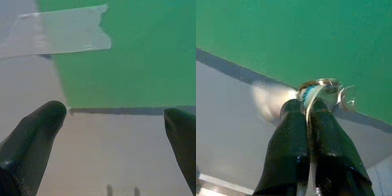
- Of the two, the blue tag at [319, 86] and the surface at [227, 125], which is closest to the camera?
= blue tag at [319, 86]
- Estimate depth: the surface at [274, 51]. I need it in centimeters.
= 21.9
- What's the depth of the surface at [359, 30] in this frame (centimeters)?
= 18.6
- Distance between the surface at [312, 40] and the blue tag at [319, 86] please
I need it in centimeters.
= 12.2
